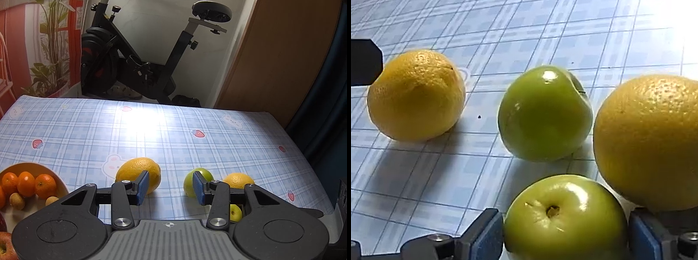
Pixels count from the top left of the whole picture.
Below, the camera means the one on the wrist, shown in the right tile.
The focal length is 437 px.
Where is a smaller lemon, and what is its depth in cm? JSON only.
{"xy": [416, 95], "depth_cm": 21.8}
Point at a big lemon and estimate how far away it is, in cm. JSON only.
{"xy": [670, 142], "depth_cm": 14.0}
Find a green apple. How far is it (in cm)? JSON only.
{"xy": [565, 231], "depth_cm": 11.9}
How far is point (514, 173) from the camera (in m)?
0.214
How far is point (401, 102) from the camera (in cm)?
21.8
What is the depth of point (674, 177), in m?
0.141
